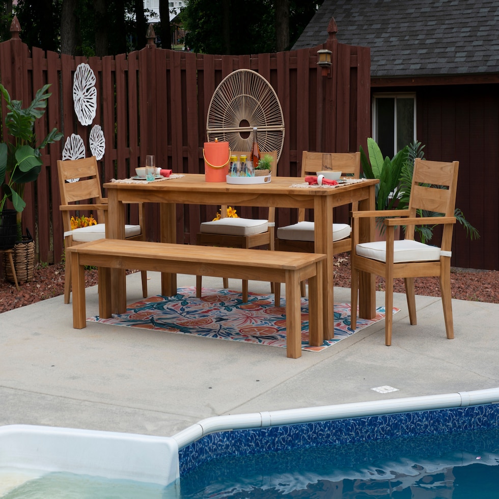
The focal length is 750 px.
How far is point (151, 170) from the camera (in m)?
5.426
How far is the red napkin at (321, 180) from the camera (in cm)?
501.2
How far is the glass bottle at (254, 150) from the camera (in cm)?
534.0
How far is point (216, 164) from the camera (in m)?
5.434
